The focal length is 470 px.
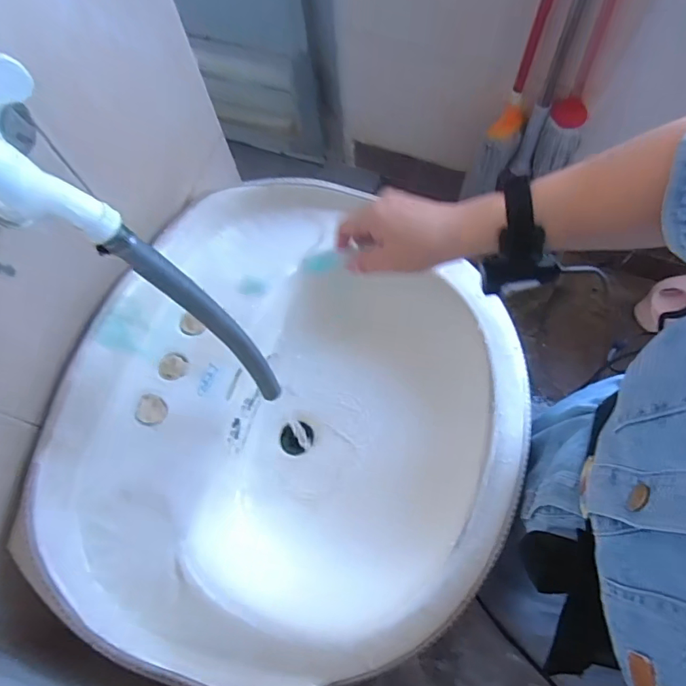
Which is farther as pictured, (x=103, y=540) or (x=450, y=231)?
(x=103, y=540)

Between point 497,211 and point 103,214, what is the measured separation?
0.277 meters

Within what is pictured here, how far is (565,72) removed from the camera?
1.034m

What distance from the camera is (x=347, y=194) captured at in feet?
1.981

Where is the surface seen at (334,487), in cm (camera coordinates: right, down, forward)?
(-0.8, 19.5, 61.0)

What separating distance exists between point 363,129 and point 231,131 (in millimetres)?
383

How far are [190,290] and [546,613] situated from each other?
15.71 inches

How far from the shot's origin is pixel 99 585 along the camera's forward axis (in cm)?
43.5

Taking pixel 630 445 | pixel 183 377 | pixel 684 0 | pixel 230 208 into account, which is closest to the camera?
pixel 630 445

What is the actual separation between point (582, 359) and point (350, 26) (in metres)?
1.042

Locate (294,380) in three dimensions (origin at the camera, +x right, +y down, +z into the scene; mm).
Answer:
(-58, 57, 645)

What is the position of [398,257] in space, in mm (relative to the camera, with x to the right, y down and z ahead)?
(53, -71, 432)

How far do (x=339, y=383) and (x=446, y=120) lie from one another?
1.078 metres

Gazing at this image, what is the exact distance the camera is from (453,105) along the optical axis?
4.564ft

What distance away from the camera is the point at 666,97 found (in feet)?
3.279

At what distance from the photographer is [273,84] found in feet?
4.511

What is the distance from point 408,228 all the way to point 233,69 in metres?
1.143

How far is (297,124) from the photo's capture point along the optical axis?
4.828ft

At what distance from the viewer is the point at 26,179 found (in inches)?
11.75

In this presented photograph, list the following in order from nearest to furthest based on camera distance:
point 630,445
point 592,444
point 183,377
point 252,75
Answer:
point 630,445 → point 592,444 → point 183,377 → point 252,75

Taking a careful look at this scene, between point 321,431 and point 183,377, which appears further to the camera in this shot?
point 321,431

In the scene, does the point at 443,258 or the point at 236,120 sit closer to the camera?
the point at 443,258

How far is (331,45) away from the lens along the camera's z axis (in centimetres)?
127.2
